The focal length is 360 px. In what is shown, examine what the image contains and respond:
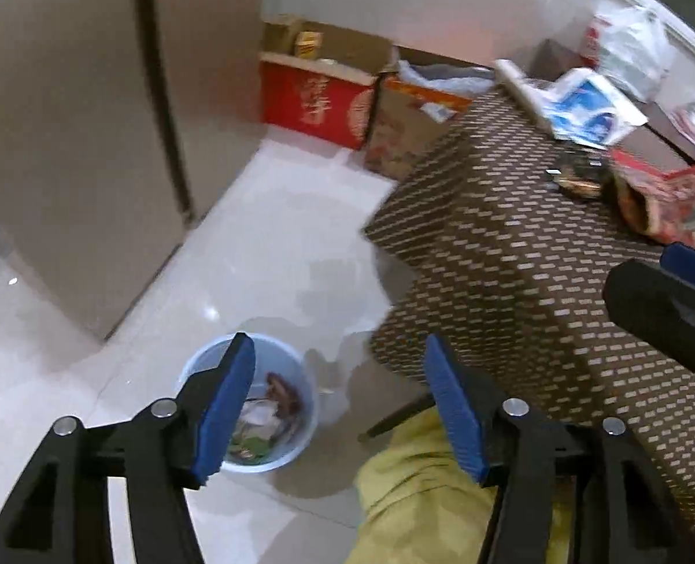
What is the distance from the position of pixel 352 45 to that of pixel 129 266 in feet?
3.66

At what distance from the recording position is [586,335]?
177 mm

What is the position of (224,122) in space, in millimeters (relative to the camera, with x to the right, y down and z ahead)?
(-367, -469, 938)

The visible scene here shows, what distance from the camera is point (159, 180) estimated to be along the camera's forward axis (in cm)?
77.8

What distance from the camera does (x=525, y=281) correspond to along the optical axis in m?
0.20

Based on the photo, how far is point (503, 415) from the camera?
74 millimetres

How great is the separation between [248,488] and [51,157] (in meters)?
0.78

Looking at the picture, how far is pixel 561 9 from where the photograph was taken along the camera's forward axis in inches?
30.29

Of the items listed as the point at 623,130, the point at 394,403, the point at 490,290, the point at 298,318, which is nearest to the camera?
the point at 490,290

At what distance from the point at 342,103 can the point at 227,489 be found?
1.25m

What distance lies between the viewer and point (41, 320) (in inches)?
30.42

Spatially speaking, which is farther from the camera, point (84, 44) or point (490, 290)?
point (84, 44)

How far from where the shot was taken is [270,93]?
120.5 centimetres

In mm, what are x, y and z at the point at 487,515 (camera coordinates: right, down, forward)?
(139, 238, 283)

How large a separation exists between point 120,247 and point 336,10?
1.14 meters

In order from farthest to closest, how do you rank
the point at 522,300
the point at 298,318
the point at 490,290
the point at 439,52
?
the point at 439,52
the point at 298,318
the point at 490,290
the point at 522,300

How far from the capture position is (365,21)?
107.8 cm

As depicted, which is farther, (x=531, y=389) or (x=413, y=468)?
(x=413, y=468)

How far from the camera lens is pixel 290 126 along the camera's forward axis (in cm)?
132.7

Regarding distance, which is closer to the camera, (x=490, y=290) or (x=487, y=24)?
(x=490, y=290)

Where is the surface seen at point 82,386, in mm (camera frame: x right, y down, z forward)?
(-692, 295, 722)

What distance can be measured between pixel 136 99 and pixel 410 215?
1.990ft

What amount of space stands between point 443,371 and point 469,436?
2.7cm
